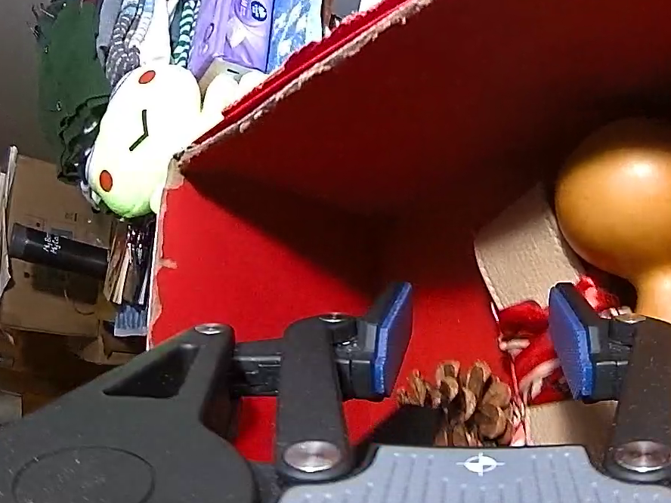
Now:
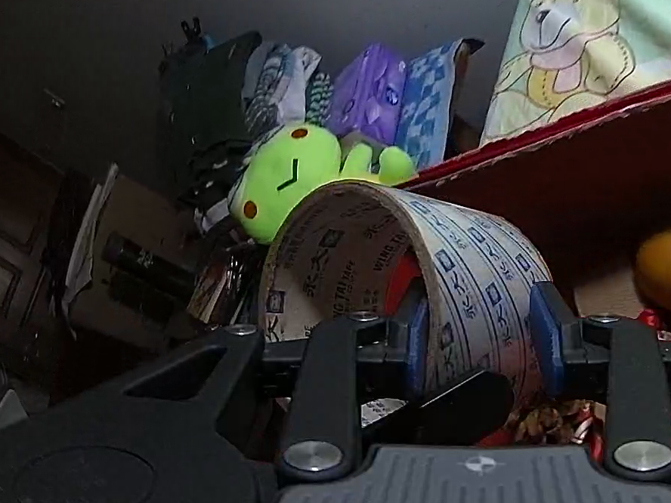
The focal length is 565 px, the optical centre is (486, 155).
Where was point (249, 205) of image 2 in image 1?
[104, 174]
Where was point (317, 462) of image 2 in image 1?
on the gripper
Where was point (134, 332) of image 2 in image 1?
[66, 322]
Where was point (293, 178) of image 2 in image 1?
[144, 133]
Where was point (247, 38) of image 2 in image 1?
out of view
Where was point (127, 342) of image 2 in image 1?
[62, 334]
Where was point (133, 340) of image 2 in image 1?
[67, 330]
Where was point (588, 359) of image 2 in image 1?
on the gripper
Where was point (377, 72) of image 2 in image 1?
out of view
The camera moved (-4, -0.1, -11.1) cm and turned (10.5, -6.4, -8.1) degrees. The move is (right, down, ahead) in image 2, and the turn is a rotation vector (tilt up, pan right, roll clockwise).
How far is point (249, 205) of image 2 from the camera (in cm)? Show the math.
In image 1: (104, 174)
Lens distortion: too large to triangulate
Depth by eye ≈ 53.6 cm
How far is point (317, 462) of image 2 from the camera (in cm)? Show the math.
In image 1: it moves with the camera, so can't triangulate
Depth by eye ≈ 5.5 cm
